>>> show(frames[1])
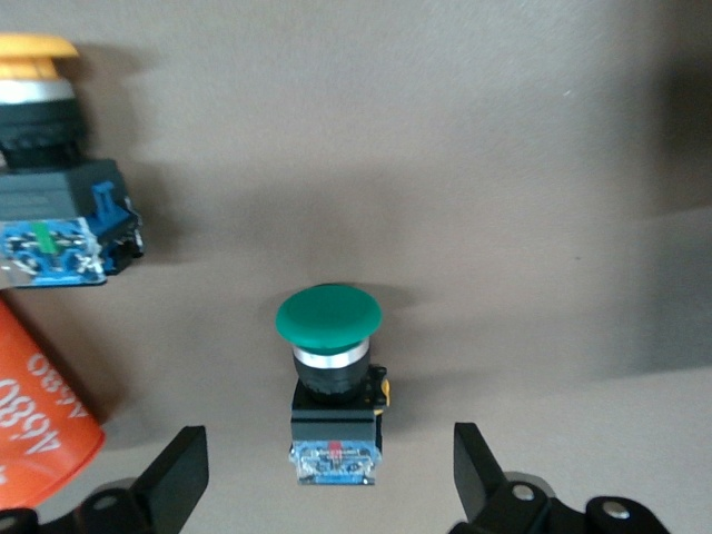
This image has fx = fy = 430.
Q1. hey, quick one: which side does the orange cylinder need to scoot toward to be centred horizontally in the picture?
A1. Right.

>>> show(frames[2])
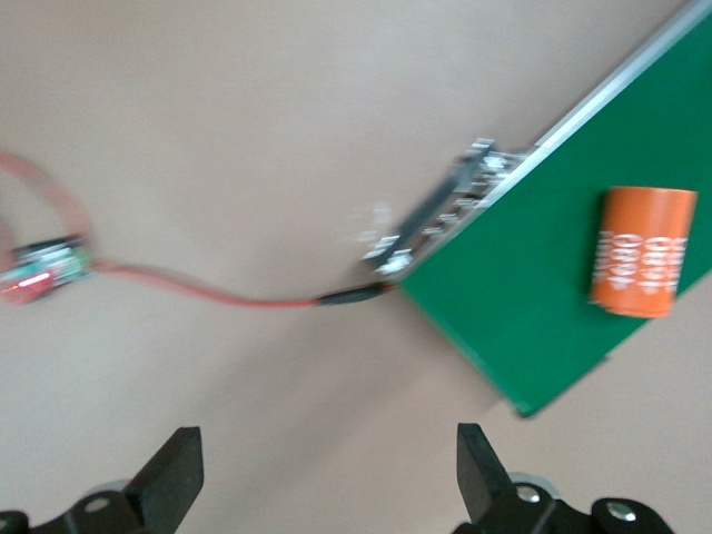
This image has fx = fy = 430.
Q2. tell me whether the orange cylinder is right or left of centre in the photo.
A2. Right.

